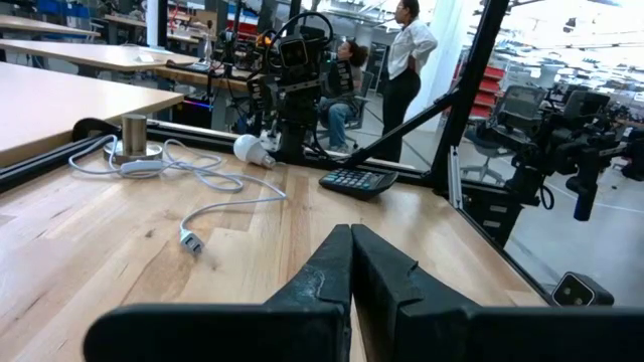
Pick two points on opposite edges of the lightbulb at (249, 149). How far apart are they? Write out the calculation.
True size ≈ 8.9 cm
Edge pixels: (237, 138), (267, 167)
Apparent size = √((267 − 237)² + (167 − 138)²) = 42 px
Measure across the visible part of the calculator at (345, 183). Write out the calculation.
True size ≈ 13.9 cm
Edge pixels: (319, 182), (388, 186)
Apparent size = √((388 − 319)² + (186 − 182)²) = 69 px
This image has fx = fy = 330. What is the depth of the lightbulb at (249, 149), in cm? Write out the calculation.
Distance = focal length × true size / apparent size = 330 × 8.9 / 42 = 69.9 cm
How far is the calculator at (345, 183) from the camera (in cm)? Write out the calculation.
Distance = focal length × true size / apparent size = 330 × 13.9 / 69 = 66.5 cm
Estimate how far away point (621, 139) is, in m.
0.633
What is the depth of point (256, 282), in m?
0.360
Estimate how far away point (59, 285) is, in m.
0.302
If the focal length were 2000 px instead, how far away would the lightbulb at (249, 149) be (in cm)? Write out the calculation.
Distance = focal length × true size / apparent size = 2000 × 8.9 / 42 = 423.8 cm
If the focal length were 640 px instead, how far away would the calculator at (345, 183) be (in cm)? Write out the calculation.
Distance = focal length × true size / apparent size = 640 × 13.9 / 69 = 128.9 cm
